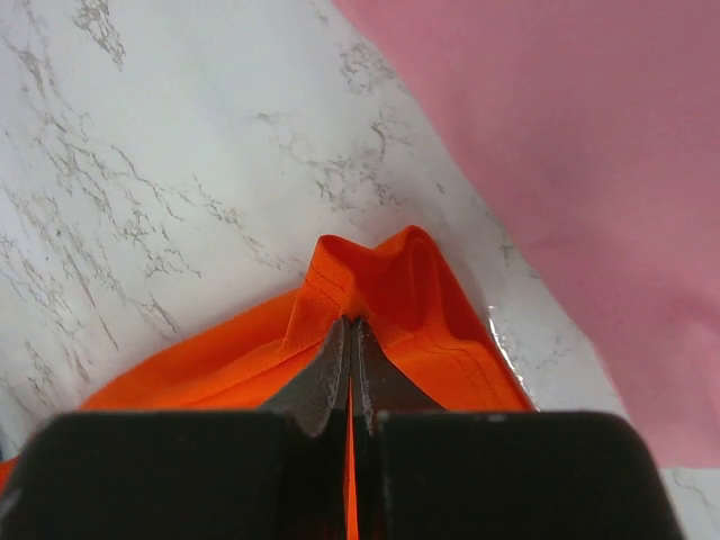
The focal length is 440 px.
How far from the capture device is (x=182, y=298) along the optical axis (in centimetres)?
26.7

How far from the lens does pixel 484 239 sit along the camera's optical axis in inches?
6.39

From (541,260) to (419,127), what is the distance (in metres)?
0.065

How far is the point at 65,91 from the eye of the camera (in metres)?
0.272

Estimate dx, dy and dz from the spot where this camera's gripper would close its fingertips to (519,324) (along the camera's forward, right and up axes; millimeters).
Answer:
(15, 62, 1)

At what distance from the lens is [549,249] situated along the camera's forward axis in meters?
0.145

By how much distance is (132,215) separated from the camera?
27.1 cm

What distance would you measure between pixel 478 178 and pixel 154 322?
23.4 cm

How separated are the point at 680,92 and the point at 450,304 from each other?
0.090 metres

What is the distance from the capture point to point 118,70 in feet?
0.791

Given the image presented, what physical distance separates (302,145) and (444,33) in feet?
0.258

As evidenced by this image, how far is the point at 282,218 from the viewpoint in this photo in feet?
0.686

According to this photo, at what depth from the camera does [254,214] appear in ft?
0.714

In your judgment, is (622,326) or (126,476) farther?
(622,326)

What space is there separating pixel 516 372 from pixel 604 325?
3.9 cm

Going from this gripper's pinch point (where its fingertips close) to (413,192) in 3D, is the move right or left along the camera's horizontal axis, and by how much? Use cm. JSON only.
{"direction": "right", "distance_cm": 2.4}

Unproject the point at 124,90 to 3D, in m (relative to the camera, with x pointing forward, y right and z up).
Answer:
(0.243, -0.130, 0.101)

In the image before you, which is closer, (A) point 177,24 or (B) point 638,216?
(B) point 638,216

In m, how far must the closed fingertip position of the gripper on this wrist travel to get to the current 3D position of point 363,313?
0.008

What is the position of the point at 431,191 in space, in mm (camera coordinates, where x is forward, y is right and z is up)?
(168, 28, 30)

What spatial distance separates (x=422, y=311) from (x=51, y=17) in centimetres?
28.2

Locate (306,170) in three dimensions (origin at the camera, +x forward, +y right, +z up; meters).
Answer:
(0.195, -0.023, 0.045)

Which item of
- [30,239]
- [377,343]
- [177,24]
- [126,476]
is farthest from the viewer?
[30,239]

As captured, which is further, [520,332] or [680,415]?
[520,332]

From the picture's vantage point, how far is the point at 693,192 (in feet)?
0.368

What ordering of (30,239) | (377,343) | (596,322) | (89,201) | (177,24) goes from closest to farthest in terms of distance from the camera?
(377,343) < (596,322) < (177,24) < (89,201) < (30,239)

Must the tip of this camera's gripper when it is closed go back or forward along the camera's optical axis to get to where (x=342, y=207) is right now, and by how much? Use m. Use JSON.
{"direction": "forward", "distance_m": 0.041}
